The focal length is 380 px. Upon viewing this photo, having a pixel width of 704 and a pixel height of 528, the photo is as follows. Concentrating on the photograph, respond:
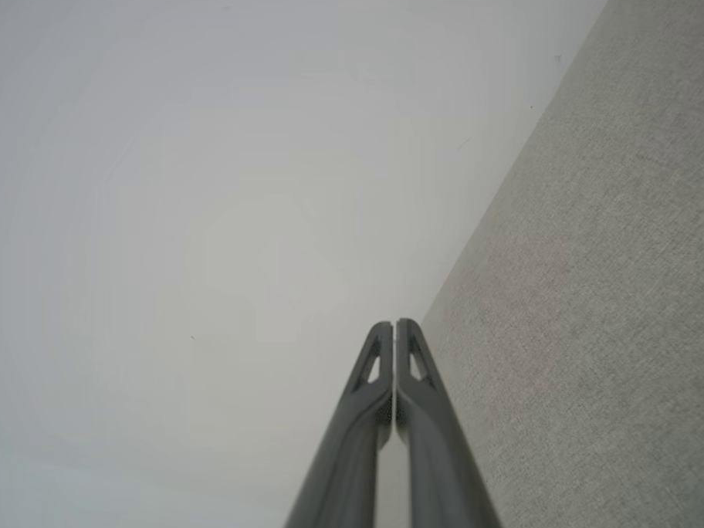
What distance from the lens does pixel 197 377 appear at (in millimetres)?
705

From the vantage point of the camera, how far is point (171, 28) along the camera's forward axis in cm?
43.4

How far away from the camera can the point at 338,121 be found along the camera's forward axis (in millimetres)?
533

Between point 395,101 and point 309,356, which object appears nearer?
point 395,101

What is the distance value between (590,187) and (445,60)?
1.157ft

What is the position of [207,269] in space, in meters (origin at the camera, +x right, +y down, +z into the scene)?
(-0.223, 0.009, 0.608)

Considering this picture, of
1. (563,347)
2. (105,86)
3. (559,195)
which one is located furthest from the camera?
(105,86)

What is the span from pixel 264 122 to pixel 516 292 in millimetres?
406

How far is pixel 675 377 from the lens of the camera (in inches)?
5.75

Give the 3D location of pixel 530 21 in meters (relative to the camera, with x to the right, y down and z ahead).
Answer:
(0.236, -0.323, 0.477)

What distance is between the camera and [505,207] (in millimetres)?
348

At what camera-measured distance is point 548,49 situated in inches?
19.26

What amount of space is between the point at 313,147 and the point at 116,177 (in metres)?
0.257

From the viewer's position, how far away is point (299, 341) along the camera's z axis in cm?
71.8

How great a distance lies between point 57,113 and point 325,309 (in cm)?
45.4

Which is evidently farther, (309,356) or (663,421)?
(309,356)

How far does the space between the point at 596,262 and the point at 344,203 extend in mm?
424

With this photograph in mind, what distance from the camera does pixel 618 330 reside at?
17.9 cm

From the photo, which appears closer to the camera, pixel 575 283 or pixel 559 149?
pixel 575 283

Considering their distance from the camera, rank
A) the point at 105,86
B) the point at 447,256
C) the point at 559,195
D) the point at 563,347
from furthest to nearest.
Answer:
the point at 447,256
the point at 105,86
the point at 559,195
the point at 563,347

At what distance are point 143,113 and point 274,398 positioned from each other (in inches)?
20.93

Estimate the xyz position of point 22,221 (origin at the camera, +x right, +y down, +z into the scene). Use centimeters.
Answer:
(-43.6, -5.7, 52.8)

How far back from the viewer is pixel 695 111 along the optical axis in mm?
174
